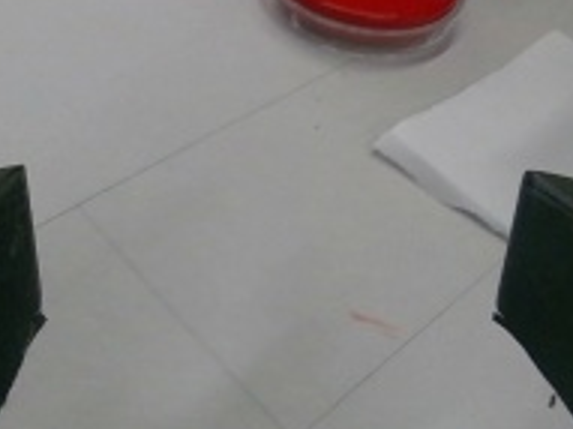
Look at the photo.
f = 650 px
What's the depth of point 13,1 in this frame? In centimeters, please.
about 24.7 cm
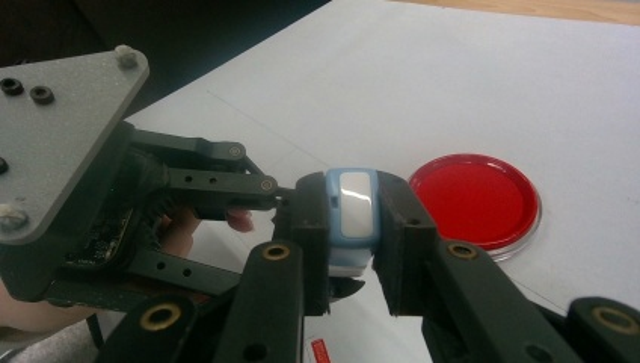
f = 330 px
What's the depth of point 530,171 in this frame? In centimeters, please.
about 22.3 cm
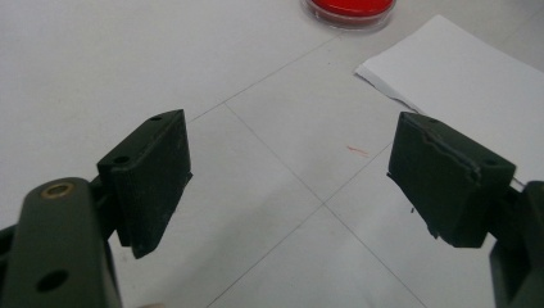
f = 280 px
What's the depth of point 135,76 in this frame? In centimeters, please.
about 19.3 cm
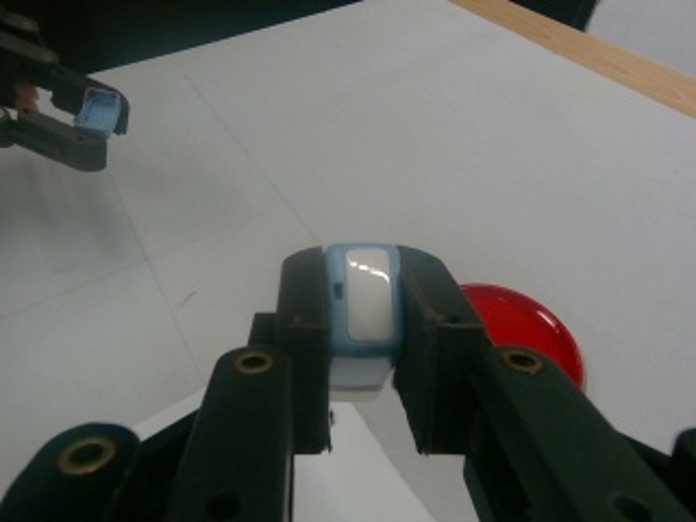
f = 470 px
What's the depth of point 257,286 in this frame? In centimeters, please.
about 25.6 cm
